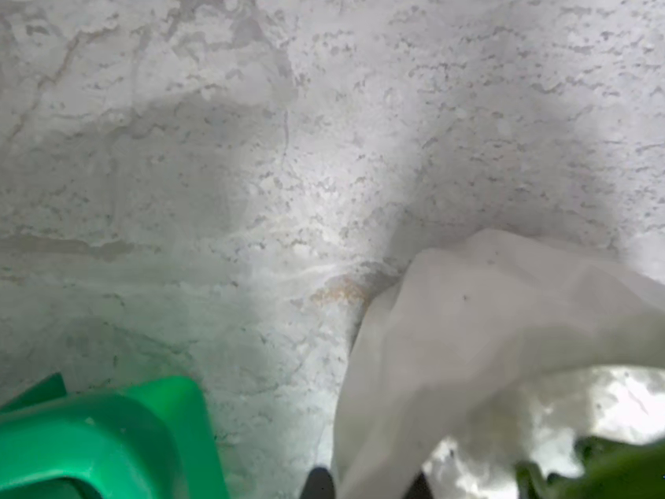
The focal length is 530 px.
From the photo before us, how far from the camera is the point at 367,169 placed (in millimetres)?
154

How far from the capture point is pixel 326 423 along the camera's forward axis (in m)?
0.164

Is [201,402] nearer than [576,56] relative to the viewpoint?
No

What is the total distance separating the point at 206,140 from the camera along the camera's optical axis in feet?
0.516

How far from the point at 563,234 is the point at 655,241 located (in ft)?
0.089

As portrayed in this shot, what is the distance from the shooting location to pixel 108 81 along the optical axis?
0.518 ft

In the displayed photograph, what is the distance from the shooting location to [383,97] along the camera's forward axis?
15.1 centimetres

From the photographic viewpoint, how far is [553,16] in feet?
0.472

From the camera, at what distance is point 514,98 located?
148 mm

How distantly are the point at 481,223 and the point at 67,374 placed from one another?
13.1cm

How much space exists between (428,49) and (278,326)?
88 millimetres

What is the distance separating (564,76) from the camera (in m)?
0.146

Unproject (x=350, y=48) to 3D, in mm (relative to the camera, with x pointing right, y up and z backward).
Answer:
(6, 55, -150)

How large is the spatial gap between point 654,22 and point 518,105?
0.045 meters

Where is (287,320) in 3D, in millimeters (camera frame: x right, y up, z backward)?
(-13, -19, -162)

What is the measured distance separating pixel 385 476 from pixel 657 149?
0.123 meters

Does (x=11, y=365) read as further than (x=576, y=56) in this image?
Yes

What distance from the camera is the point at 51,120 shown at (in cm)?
16.1

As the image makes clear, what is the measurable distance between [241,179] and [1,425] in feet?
0.260

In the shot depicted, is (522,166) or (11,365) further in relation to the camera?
(11,365)

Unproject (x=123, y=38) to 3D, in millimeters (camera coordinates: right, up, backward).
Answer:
(-61, 58, -156)
